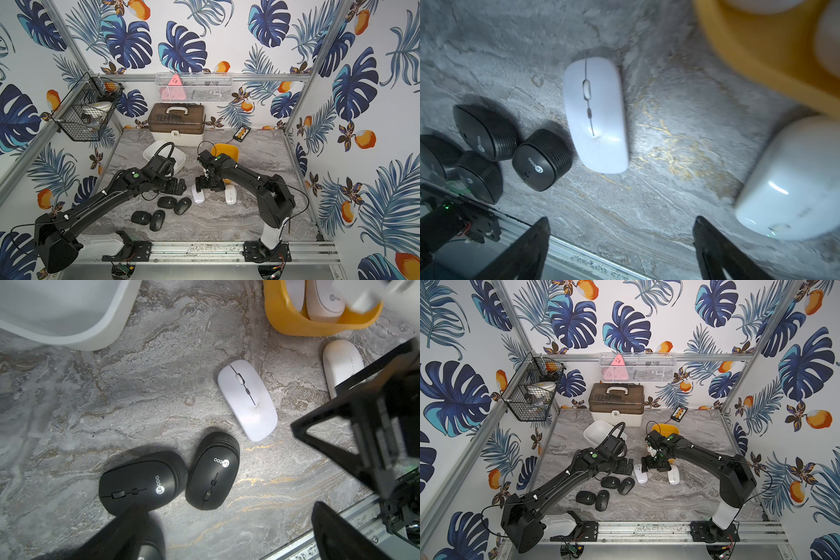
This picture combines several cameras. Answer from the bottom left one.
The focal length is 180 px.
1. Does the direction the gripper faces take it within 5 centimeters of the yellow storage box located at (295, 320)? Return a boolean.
False
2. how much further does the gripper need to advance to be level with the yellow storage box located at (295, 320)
Approx. 7.1 inches.
